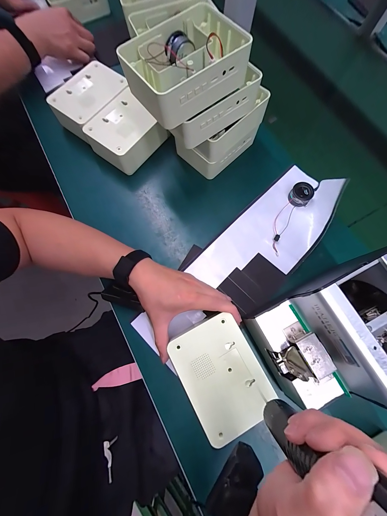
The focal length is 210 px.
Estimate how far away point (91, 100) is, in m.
0.415
